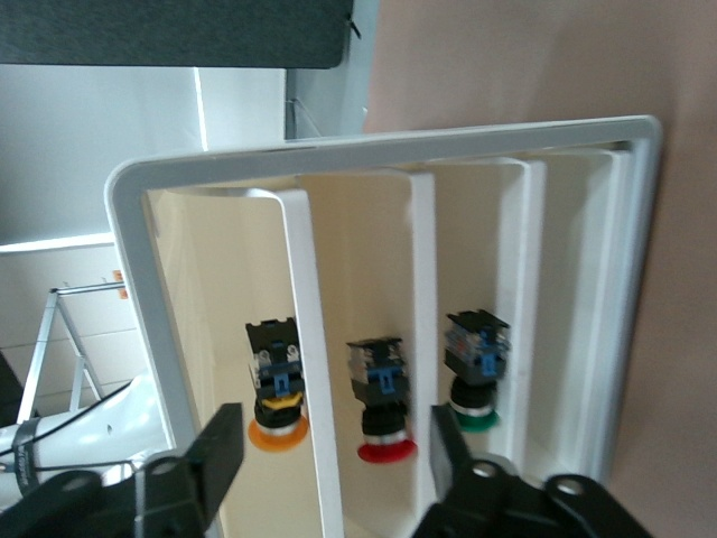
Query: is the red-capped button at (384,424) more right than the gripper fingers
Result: yes
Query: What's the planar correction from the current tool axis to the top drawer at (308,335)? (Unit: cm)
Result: The in-plane displacement from the gripper axis to the top drawer at (308,335) amounts to 1.5 cm to the left and 2.9 cm up.
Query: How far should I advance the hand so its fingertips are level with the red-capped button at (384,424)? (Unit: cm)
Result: 11.0 cm more.
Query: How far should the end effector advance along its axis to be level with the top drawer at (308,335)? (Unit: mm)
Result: 44 mm more.
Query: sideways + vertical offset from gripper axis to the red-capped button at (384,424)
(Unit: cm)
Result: Move 2.5 cm to the right and 4.4 cm down.
